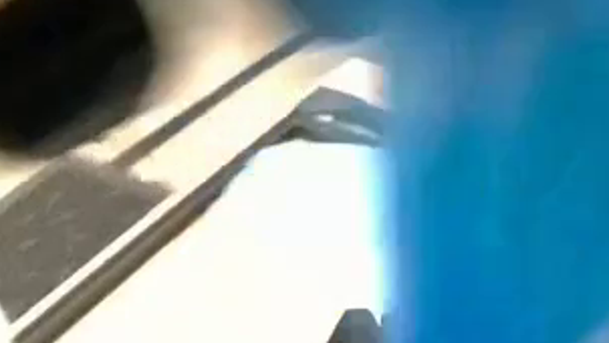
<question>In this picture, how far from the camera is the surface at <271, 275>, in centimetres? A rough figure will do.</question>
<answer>59 centimetres</answer>
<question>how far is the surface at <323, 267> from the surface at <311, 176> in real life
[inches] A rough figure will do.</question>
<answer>5 inches</answer>
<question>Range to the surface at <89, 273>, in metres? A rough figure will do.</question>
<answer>0.58 metres</answer>
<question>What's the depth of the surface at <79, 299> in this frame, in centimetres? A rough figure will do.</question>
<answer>56 centimetres</answer>
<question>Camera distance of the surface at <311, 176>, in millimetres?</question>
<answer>697 millimetres</answer>
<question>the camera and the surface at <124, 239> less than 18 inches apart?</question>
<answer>no</answer>
